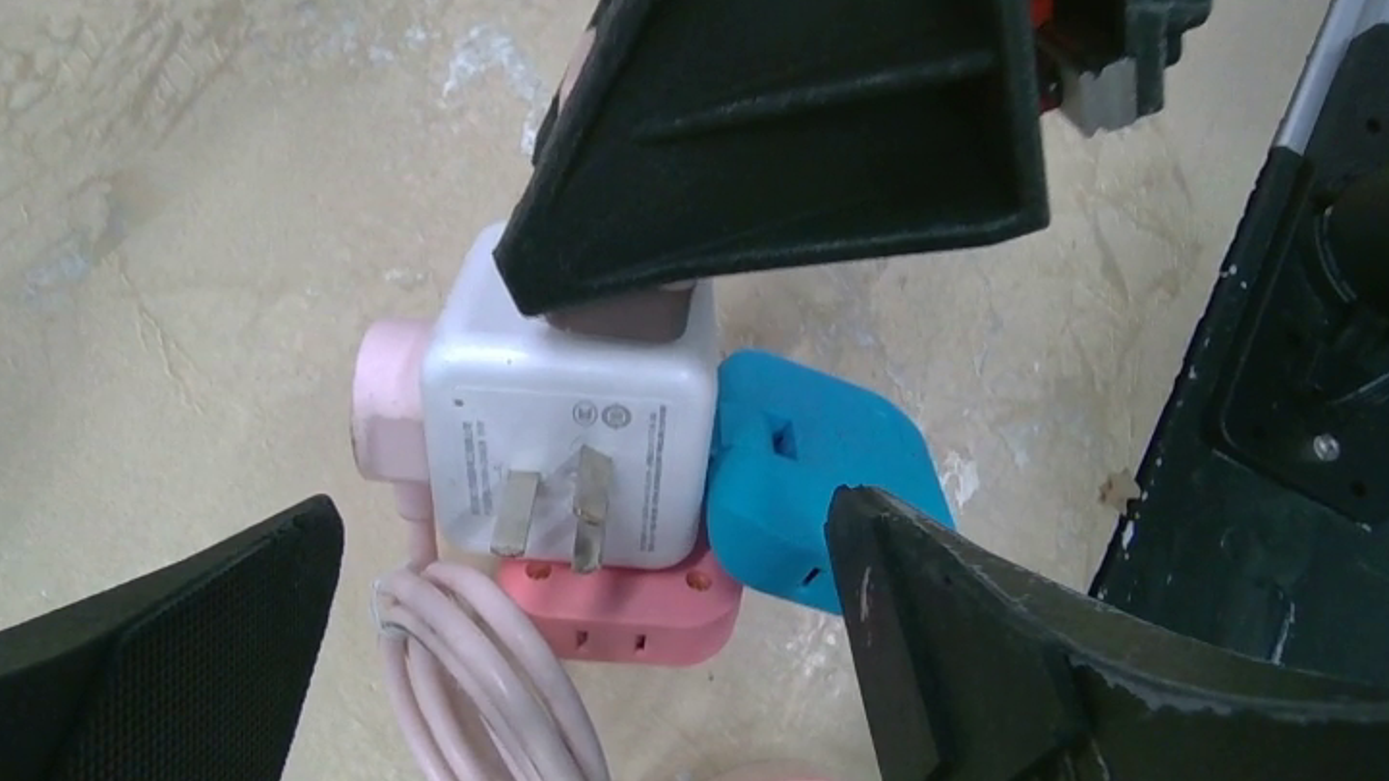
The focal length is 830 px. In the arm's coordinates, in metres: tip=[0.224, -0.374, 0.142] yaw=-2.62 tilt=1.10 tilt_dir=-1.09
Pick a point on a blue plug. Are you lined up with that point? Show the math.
Blue plug: pixel (813, 436)
Where the gripper would land if it went straight down: (594, 509)
Error right in the image ≈ 0.048 m
Error up in the image ≈ 0.017 m
Image right, in the arm's axes = (cos(yaw), sin(yaw)) = (cos(-2.62), sin(-2.62)) = (-0.867, -0.498)
Image up, in the arm's axes = (-sin(yaw), cos(yaw)) = (0.498, -0.867)
Move = error right × image right + error up × image up = 0.048 × (-0.867, -0.498) + 0.017 × (0.498, -0.867) = (-0.033, -0.039) m
Goal = tip + move = (0.224, -0.374) + (-0.033, -0.039) = (0.191, -0.413) m
Length of the move = √((-0.033)² + (-0.039)²) = 0.051 m
Lined up (within 0.02 m)? 0.051 ≥ 0.02, so no
